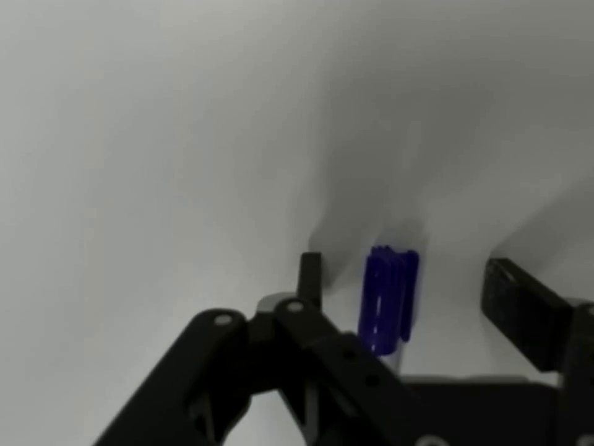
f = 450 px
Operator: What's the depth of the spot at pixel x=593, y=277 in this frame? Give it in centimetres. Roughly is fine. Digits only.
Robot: 16
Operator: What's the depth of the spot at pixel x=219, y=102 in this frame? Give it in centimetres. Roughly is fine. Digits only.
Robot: 15
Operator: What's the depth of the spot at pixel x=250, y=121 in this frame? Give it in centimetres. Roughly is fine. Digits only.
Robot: 15
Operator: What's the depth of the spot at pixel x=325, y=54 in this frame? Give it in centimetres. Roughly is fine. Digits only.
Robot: 14
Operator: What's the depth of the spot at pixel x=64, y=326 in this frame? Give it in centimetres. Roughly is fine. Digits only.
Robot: 20
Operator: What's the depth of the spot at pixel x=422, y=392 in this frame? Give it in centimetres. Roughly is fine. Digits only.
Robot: 9
